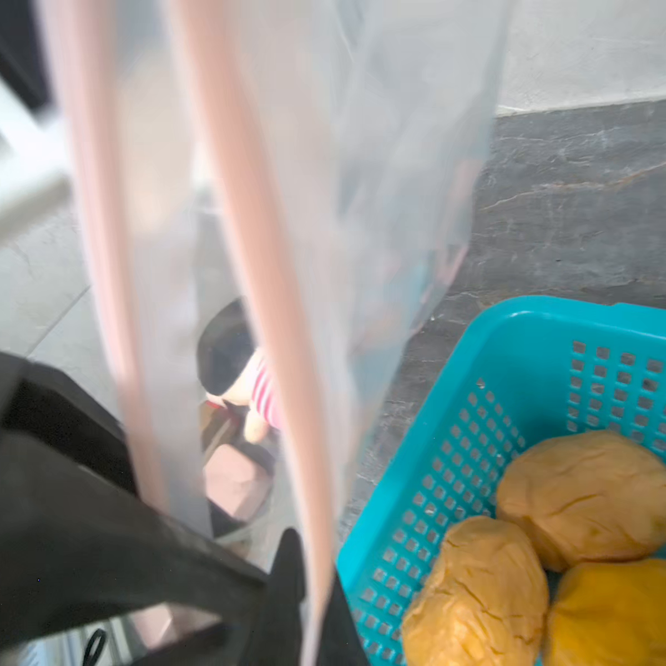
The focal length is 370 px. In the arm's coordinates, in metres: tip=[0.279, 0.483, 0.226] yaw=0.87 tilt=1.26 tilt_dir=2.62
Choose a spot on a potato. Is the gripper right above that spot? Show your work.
Potato: at (475, 614)
Where the gripper would land: (449, 623)
Offset right in the image ~ 0.013 m
Offset up in the image ~ 0.003 m
Image right, in the arm's axes = (cos(yaw), sin(yaw)) = (cos(0.87), sin(0.87)) = (0.645, 0.764)
Image up, in the arm's axes = (-sin(yaw), cos(yaw)) = (-0.764, 0.645)
Move = offset right * image right + offset up * image up = 0.013 * (0.645, 0.764) + 0.003 * (-0.764, 0.645) = (0.006, 0.012) m
Goal = tip + move = (0.279, 0.483) + (0.006, 0.012) = (0.285, 0.495) m
Length of the move = sqrt(0.006**2 + 0.012**2) = 0.013 m
Lined up (within 0.02 m)? 0.013 < 0.02, so yes
